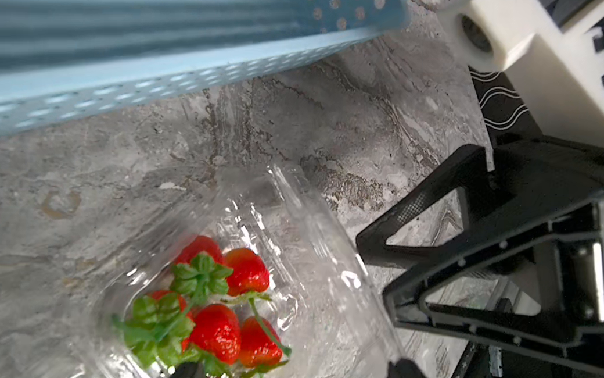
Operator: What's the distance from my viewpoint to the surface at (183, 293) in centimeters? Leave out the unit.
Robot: 17
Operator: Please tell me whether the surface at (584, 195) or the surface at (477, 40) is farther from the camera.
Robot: surface at (477, 40)
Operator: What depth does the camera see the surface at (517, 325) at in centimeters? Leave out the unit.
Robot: 16
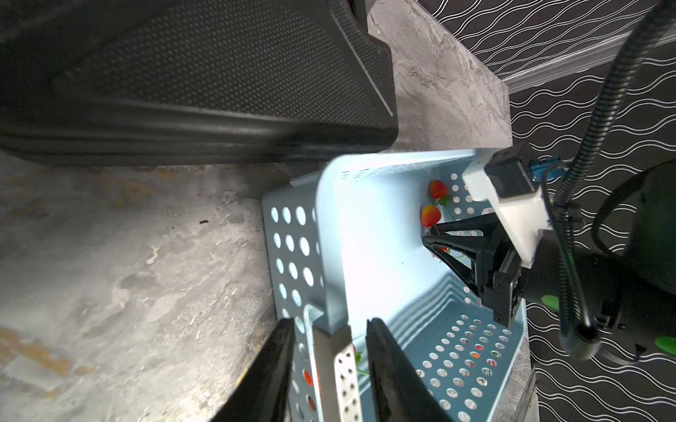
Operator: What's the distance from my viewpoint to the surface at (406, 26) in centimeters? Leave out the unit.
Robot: 31
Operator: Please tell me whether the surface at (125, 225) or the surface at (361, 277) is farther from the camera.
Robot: surface at (361, 277)
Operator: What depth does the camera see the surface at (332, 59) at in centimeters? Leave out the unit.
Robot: 13
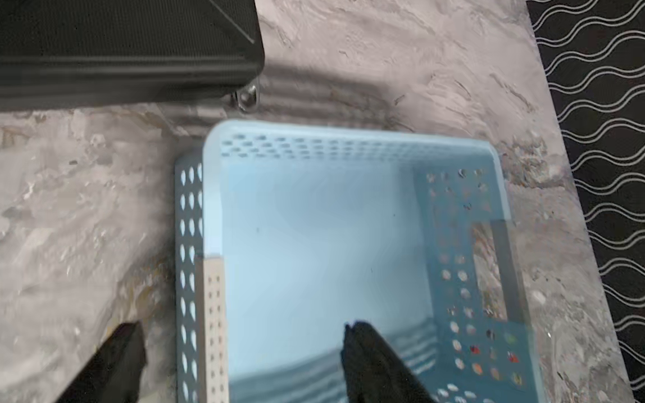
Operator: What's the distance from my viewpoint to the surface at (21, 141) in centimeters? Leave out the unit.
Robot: 19
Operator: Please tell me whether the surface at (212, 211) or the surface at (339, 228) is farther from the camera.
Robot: surface at (339, 228)
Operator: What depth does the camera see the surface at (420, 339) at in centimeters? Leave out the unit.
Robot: 41
